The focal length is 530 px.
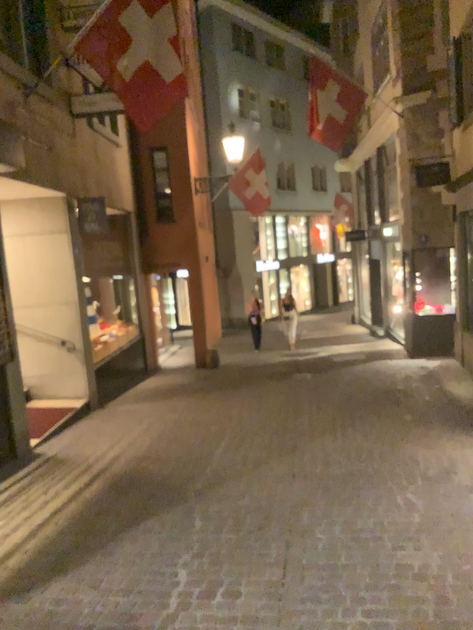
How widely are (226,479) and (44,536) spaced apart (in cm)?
151

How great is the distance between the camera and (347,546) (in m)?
3.17

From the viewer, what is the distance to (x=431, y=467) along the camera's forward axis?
4371mm

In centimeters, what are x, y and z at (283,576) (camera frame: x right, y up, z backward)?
(26, -146, -289)

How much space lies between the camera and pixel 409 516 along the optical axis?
3516 millimetres

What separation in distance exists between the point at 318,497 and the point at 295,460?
0.90 metres

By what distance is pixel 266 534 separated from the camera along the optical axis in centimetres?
341

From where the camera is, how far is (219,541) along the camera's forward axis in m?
3.35

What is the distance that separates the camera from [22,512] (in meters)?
3.98

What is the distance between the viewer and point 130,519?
3771 mm

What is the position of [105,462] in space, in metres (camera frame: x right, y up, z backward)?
(-1.21, -1.45, -4.97)

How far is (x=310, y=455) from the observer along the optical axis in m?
4.95

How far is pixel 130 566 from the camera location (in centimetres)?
311

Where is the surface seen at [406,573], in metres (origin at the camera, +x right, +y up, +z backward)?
(0.92, -1.42, -2.85)
